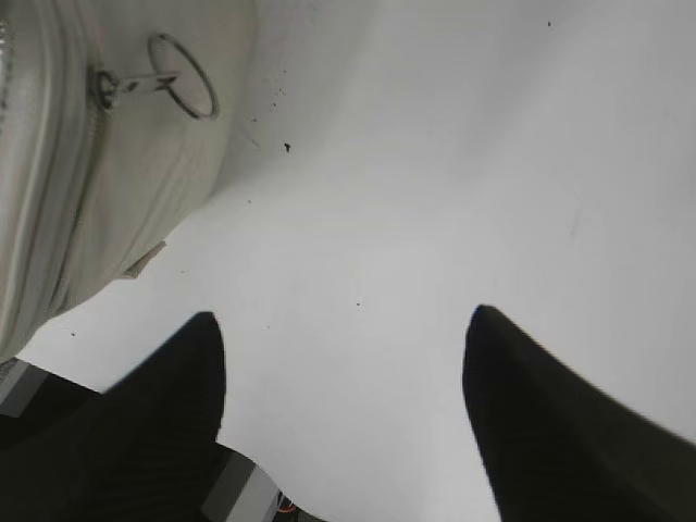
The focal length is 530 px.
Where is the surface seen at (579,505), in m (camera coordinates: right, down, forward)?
(0.029, 0.033, 0.068)

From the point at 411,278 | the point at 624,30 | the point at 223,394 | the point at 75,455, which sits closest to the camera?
the point at 75,455

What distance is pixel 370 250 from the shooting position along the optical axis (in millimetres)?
272

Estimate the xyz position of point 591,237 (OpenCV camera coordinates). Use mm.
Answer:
(113, -2, 251)

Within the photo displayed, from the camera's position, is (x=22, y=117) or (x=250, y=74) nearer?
(x=22, y=117)

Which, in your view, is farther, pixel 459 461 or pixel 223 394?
pixel 459 461

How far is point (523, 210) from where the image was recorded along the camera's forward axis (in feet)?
0.83

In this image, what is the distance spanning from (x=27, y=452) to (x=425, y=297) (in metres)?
0.22

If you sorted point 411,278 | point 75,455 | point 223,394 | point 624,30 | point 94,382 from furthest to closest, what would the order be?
point 94,382 > point 411,278 > point 624,30 > point 223,394 > point 75,455

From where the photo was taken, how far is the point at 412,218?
0.860ft

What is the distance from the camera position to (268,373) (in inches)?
12.25

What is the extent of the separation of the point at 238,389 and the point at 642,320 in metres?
0.22

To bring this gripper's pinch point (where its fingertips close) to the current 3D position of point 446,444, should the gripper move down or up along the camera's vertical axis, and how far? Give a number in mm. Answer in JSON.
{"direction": "down", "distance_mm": 91}

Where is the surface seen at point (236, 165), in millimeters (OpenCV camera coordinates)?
(-57, -38, 267)

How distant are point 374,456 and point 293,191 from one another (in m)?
0.17

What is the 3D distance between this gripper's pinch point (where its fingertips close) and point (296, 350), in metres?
0.19

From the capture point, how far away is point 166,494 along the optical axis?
3.43 inches

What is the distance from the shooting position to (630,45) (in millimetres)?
220

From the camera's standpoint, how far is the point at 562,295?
10.39 inches

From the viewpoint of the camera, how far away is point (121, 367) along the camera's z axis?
32.8 cm

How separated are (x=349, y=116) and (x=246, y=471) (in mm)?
235

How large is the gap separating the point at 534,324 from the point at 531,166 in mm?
82

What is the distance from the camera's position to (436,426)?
1.001 ft

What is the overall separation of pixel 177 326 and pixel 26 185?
7.50 inches

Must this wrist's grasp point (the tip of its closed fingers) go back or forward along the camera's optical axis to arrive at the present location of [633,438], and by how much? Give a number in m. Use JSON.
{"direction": "back", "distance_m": 0.050}

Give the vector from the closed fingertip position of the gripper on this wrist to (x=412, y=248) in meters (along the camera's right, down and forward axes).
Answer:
(0.033, -0.022, 0.147)

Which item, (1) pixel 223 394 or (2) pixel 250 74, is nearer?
(1) pixel 223 394
